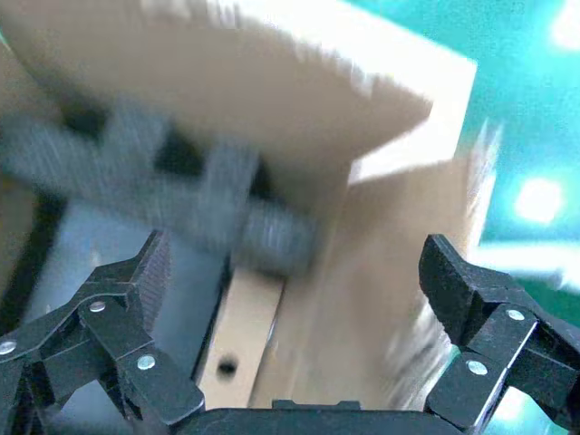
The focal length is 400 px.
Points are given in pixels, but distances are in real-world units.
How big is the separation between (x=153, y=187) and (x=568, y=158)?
48.9 centimetres

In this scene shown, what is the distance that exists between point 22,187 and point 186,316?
189 millimetres

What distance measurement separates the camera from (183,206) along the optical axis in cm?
29.9

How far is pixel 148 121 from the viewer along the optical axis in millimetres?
297

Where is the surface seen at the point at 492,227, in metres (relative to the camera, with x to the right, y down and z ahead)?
(0.238, 0.011, 0.473)

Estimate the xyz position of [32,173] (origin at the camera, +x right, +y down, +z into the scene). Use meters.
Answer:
(-0.186, -0.032, 0.276)

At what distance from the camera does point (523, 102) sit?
1.572ft

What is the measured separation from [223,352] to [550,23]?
531mm

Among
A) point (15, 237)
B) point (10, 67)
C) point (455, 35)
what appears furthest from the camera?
point (455, 35)

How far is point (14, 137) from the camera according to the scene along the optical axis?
10.82 inches

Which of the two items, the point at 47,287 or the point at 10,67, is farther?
the point at 47,287

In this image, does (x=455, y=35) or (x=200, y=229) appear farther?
(x=455, y=35)

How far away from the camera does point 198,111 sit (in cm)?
28.3

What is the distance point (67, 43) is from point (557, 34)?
0.54 meters

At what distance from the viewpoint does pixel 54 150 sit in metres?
0.28

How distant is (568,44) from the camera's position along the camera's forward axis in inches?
19.39

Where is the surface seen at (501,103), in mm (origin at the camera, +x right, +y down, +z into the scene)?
(248, -133, 473)

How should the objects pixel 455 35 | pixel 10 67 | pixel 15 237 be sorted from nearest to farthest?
1. pixel 10 67
2. pixel 15 237
3. pixel 455 35

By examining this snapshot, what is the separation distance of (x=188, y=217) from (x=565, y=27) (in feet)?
1.67

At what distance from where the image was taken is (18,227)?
344mm

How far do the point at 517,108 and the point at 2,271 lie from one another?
0.57 metres

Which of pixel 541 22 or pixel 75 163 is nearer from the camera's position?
pixel 75 163

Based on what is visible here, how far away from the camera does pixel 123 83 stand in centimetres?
27.6
